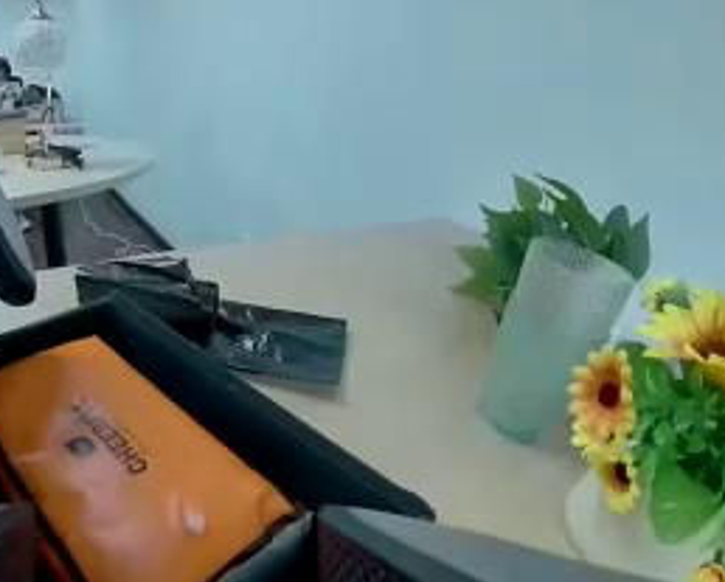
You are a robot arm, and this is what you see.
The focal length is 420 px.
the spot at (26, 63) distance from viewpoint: 0.775 m
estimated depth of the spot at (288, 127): 1.391 m
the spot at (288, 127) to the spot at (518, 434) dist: 1.298 m
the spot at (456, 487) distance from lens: 0.283 m
